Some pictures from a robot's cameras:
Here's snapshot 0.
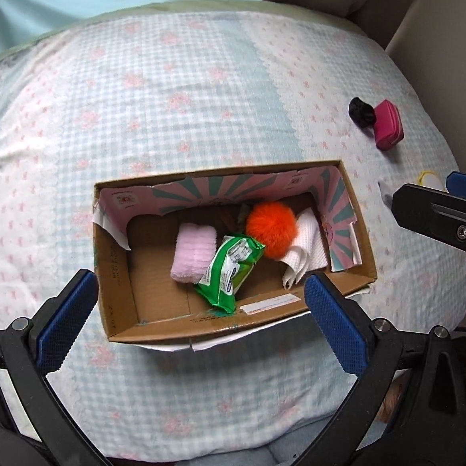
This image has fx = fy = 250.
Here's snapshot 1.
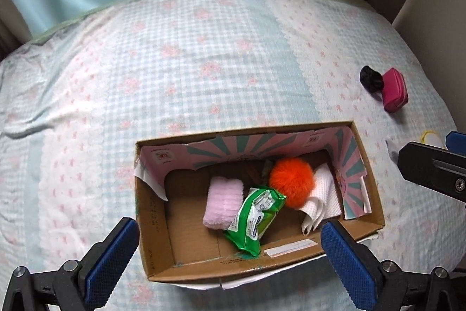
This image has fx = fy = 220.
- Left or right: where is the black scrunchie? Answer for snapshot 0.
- Right
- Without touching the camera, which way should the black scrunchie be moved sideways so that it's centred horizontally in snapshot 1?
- Left
